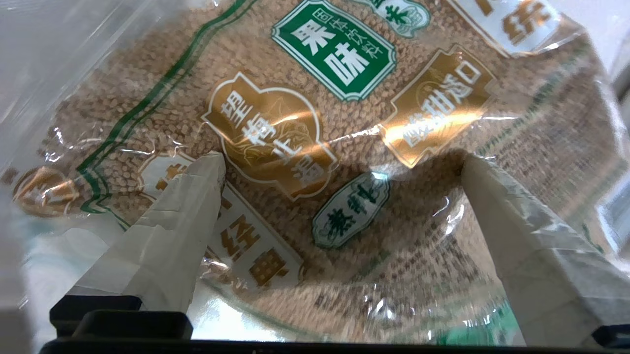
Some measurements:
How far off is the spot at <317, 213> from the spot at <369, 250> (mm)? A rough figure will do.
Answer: 29 mm
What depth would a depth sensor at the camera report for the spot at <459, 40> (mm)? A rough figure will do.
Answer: 135 mm
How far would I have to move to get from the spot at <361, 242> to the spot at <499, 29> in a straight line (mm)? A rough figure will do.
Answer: 113 mm
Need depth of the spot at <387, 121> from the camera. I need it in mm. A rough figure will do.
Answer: 131 mm
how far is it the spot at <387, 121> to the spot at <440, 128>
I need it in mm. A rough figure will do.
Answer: 26 mm
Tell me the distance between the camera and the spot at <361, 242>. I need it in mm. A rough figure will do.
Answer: 137 mm
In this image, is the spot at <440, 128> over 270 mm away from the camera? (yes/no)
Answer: No
